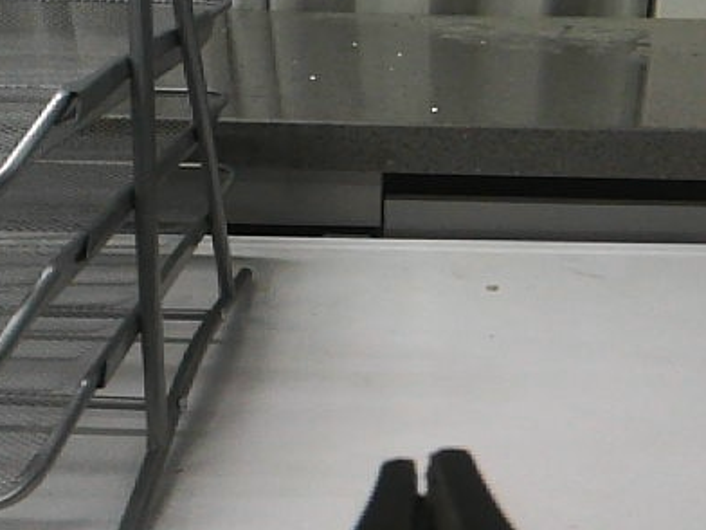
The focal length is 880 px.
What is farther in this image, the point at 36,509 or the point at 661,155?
the point at 661,155

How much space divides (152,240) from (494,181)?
34.8cm

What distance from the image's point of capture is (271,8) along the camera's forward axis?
1.22 metres

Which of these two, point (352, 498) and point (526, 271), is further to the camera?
point (526, 271)

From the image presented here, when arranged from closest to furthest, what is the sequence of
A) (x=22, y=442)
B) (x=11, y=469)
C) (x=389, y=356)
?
(x=11, y=469) < (x=22, y=442) < (x=389, y=356)

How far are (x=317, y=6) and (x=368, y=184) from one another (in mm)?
625

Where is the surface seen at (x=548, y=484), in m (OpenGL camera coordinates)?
(0.094, -0.105, -0.419)

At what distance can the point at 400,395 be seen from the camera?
1.616ft

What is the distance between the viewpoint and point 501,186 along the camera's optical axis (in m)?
0.70

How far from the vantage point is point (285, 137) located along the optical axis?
669 mm

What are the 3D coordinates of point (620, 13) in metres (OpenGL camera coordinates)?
(0.354, 0.333, -1.162)

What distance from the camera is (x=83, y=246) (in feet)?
1.18

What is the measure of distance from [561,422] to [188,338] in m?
0.23

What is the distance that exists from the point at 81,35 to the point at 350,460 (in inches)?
13.78

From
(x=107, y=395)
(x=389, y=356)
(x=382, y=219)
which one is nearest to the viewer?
(x=107, y=395)

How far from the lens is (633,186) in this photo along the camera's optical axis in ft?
2.24

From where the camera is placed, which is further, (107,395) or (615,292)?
(615,292)

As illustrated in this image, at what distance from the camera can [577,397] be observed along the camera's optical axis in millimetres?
488

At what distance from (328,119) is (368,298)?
0.15m

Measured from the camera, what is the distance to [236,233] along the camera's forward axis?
715 mm

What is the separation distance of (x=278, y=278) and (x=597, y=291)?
22.5cm

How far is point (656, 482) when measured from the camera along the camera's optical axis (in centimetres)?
41.7

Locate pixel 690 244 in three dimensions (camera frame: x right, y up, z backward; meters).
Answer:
(0.267, 0.016, -0.686)
